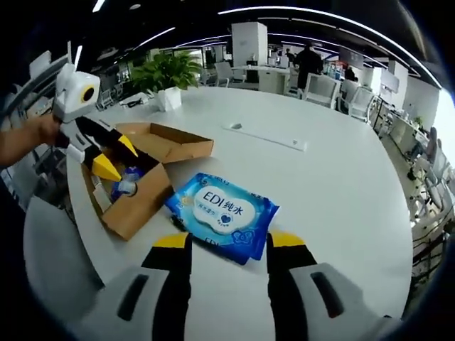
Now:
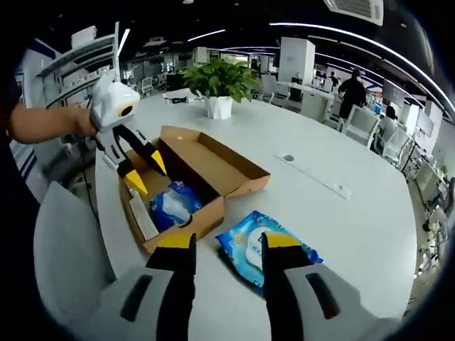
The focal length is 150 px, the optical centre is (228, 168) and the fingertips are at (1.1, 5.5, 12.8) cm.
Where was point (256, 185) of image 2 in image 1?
[197, 151]
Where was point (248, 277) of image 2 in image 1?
[199, 235]
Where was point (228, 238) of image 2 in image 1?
[175, 201]
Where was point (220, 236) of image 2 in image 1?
[167, 201]
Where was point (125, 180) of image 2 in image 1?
[93, 168]
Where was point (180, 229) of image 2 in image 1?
[130, 199]
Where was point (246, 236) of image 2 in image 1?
[192, 197]
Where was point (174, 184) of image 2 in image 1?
[129, 169]
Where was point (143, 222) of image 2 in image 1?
[103, 201]
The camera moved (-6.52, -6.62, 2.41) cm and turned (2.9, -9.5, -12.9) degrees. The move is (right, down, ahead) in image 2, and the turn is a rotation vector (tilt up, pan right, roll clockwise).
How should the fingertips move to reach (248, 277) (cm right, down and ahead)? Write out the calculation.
In image 1: (199, 235)
Lens distortion: too large to triangulate
Estimated depth ≈ 19.1 cm
Right of the camera ≈ 3.2 cm
Down from the camera ≈ 17.4 cm
From the fingertips = (right, down, depth) − fingertips = (3.2, 17.4, 19.1) − (1.1, 5.5, 12.8) = (2.1, 11.9, 6.3) cm
Between the fingers? no
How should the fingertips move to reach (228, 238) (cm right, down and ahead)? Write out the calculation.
In image 1: (175, 201)
Lens distortion: too large to triangulate
Estimated depth ≈ 24.0 cm
Right of the camera ≈ 0.1 cm
Down from the camera ≈ 12.2 cm
From the fingertips = (right, down, depth) − fingertips = (0.1, 12.2, 24.0) − (1.1, 5.5, 12.8) = (-1.0, 6.7, 11.2) cm
Between the fingers? no
